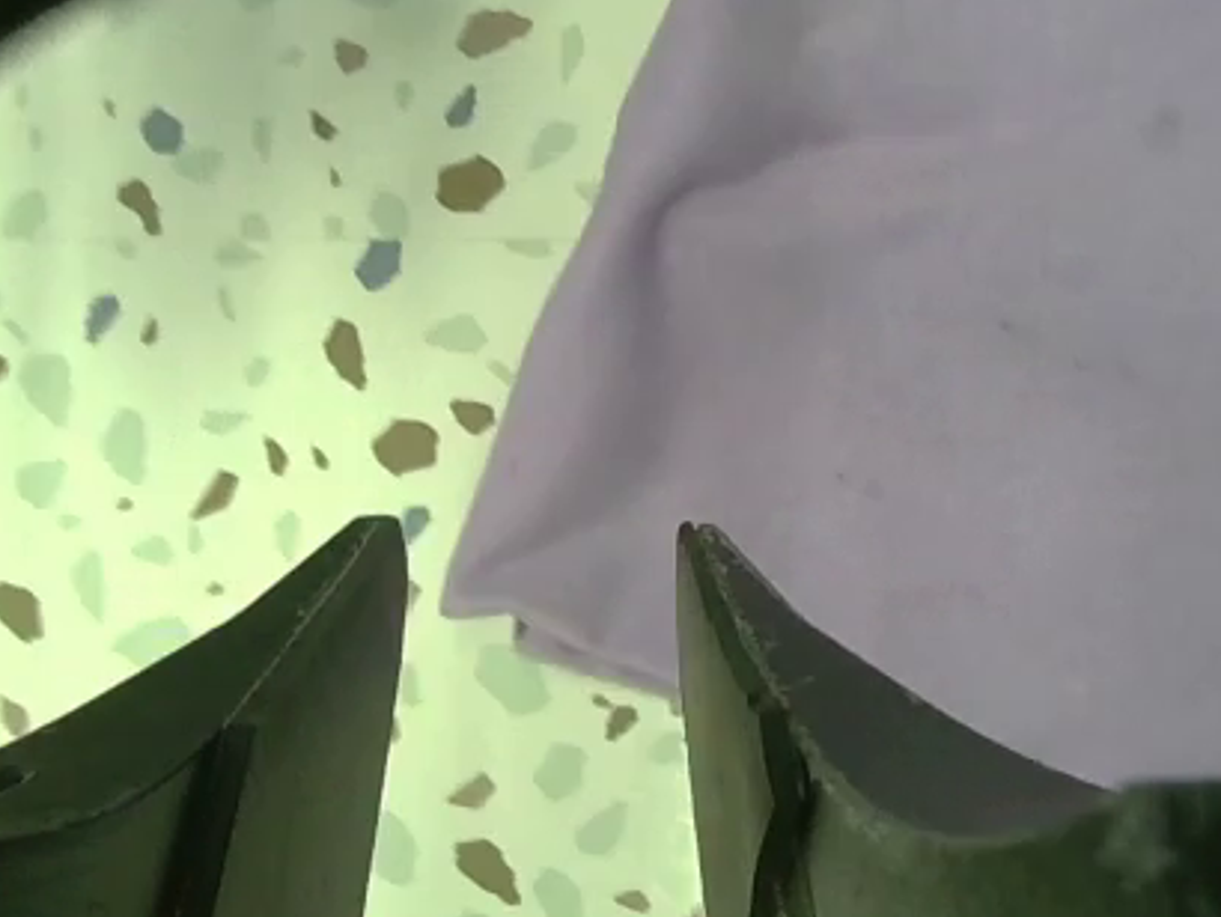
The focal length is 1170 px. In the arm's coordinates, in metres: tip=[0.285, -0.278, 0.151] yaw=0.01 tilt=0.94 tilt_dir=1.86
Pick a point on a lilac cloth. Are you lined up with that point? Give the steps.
Lilac cloth: at (1052, 260)
Where the gripper would land if it went straight down: (755, 481)
Gap right in the picture ≈ 0.068 m
Gap up in the picture ≈ 0.051 m
Picture right, in the arm's axes = (cos(yaw), sin(yaw)) = (cos(0.01), sin(0.01)) = (1.000, 0.010)
Picture up, in the arm's axes = (-sin(yaw), cos(yaw)) = (-0.010, 1.000)
Move = gap right × picture right + gap up × picture up = 0.068 × (1.000, 0.010) + 0.051 × (-0.010, 1.000) = (0.067, 0.052) m
New position = tip + move = (0.285, -0.278) + (0.067, 0.052) = (0.352, -0.226) m
Length of the move = √(0.067² + 0.052²) = 0.085 m
Lined up (within 0.02 m)? 0.085 ≥ 0.02, so no
